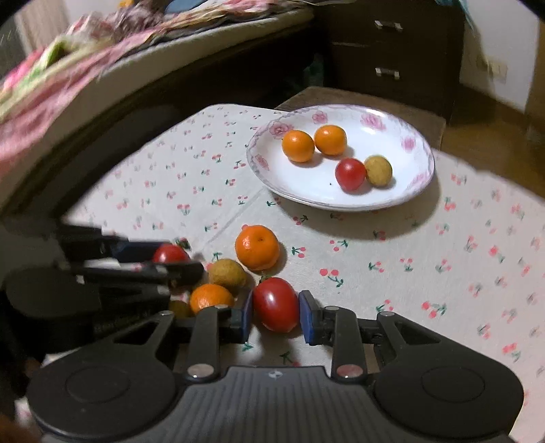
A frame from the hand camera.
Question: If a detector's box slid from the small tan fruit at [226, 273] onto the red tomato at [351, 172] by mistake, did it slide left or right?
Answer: Right.

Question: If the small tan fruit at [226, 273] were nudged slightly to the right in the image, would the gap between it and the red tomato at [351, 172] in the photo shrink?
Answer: Yes.

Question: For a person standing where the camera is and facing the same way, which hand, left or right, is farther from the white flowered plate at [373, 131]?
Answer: Left.

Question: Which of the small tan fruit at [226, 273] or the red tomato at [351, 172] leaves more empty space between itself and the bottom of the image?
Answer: The red tomato.

